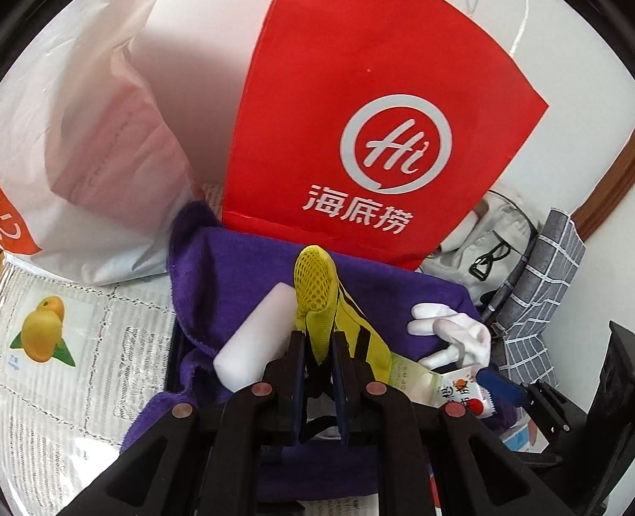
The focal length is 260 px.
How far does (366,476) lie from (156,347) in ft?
0.631

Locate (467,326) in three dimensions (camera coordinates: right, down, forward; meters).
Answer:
(0.153, 0.068, 0.224)

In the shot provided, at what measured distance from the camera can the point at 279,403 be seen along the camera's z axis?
0.070m

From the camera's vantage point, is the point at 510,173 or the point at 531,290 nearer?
the point at 531,290

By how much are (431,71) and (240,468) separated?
0.207 m

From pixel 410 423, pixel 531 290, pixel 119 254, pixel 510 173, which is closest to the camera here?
pixel 410 423

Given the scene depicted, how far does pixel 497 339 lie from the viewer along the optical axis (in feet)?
0.907

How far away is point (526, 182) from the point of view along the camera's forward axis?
1.087 ft

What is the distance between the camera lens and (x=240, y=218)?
21.9 cm

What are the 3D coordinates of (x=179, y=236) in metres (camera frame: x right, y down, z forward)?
(-0.116, -0.020, 0.194)

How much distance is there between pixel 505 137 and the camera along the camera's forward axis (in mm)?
154

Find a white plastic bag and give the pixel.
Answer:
(90, 149)

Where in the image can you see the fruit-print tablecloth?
(69,359)

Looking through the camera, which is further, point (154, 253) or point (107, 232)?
point (154, 253)

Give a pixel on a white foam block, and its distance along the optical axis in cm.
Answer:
[253, 342], 15.1 cm

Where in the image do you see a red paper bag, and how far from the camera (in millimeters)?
(362, 129), 157 millimeters

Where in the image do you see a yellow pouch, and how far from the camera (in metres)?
(316,284), 0.123 metres

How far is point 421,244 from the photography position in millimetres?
253

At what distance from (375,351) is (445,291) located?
17.9 cm

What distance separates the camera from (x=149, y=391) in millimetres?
144

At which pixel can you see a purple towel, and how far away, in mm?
(245, 276), 224 mm

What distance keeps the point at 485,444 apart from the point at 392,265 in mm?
236

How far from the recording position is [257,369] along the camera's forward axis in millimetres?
142
